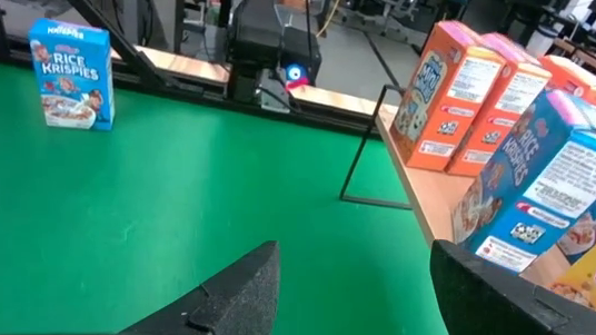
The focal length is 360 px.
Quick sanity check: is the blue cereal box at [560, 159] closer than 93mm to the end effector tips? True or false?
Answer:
False
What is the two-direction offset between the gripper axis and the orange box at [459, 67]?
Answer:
Right: 9.4cm and up: 5.4cm
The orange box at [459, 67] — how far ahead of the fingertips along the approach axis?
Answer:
About 22.1cm
